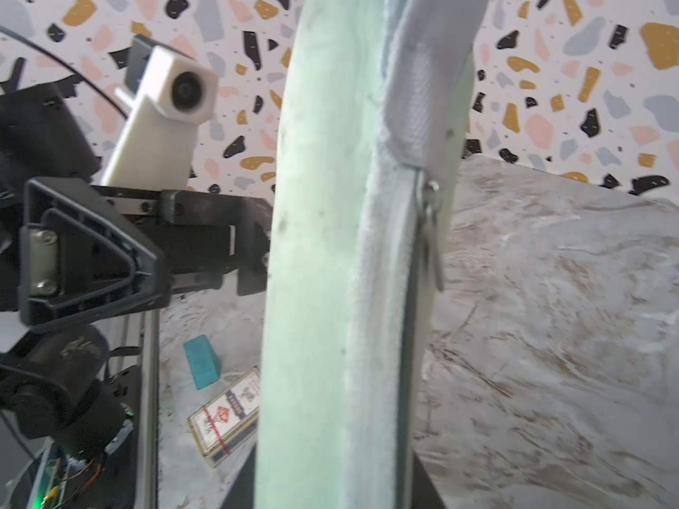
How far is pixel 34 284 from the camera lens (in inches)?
5.70

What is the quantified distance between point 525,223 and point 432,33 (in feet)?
1.799

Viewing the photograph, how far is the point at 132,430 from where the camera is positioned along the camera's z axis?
40.4 cm

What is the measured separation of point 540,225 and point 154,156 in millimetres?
519

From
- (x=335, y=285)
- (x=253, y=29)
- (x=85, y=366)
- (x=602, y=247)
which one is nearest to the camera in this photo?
(x=335, y=285)

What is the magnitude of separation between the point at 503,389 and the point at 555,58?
1.684 ft

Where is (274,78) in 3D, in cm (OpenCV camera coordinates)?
(-12.0, -30.1, 63.8)

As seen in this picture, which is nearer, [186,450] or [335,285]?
[335,285]

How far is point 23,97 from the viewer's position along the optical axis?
19.4 cm

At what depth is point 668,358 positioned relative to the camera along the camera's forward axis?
1.073 ft

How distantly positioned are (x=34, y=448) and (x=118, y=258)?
447 millimetres

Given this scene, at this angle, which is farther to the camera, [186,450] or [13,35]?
[13,35]

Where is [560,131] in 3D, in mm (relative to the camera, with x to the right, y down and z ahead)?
(382, -199, 620)

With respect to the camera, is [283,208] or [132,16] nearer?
[283,208]

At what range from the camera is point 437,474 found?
29.7 centimetres

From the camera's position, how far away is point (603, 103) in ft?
1.780

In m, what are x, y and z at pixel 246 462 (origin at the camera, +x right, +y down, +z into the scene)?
(-0.021, 0.043, 0.079)

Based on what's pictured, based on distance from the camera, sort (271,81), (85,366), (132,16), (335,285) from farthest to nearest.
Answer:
(271,81) → (132,16) → (85,366) → (335,285)

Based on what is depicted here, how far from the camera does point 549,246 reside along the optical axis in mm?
486

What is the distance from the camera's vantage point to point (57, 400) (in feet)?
1.068

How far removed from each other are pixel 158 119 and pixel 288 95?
16.0 centimetres

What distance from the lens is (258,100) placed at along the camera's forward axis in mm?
641

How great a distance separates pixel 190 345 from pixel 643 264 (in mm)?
553
